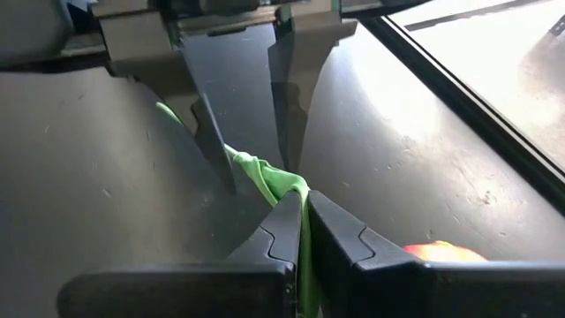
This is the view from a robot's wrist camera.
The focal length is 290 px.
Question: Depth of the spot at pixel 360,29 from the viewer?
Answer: 17.4 inches

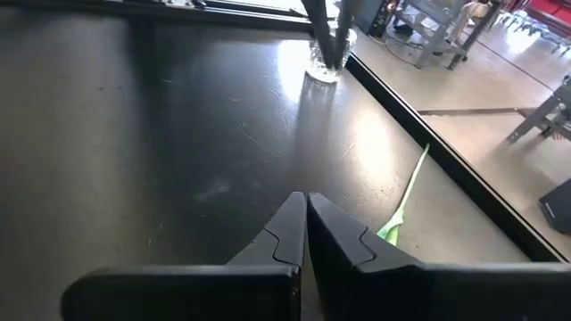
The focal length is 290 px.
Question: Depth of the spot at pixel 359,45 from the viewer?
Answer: 118.9 inches

